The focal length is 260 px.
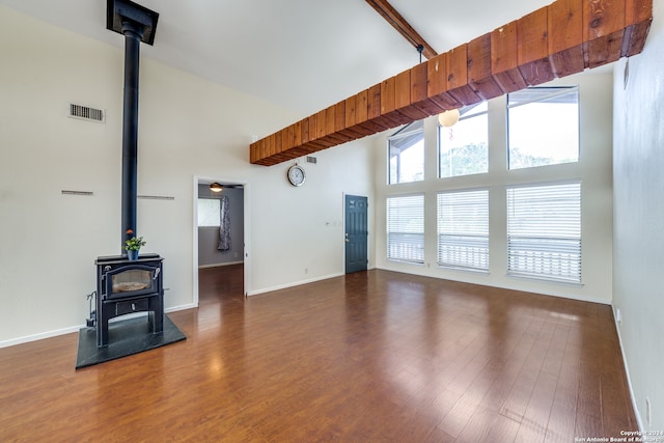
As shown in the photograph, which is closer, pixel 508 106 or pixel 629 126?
pixel 629 126

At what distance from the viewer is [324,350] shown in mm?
2832

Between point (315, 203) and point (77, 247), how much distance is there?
3.97 m

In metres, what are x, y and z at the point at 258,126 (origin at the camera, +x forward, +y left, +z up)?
(5.01, 1.40, 1.83)

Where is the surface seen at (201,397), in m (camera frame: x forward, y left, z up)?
(2.06, 1.03, -1.39)

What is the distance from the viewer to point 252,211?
16.2ft

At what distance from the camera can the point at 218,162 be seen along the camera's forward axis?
4512 millimetres

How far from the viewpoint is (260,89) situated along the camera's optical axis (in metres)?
4.78

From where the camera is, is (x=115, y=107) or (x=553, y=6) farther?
(x=115, y=107)

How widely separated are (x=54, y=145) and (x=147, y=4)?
2.02 meters

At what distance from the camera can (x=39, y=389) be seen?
218 cm

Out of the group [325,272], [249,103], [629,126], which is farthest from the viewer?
[325,272]

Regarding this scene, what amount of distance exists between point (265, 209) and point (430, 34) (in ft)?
12.8

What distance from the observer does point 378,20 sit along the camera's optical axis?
11.5ft

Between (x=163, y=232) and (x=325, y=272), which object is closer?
(x=163, y=232)

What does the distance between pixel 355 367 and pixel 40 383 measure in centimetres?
276

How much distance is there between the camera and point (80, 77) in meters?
3.33

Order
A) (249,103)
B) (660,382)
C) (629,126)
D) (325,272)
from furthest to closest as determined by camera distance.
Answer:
1. (325,272)
2. (249,103)
3. (629,126)
4. (660,382)

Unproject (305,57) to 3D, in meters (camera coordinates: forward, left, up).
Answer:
(4.12, 0.42, 2.59)

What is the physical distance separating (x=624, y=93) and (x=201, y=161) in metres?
5.33

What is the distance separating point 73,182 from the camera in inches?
129

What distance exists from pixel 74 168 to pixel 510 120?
7.22 meters

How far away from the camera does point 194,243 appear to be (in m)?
4.20
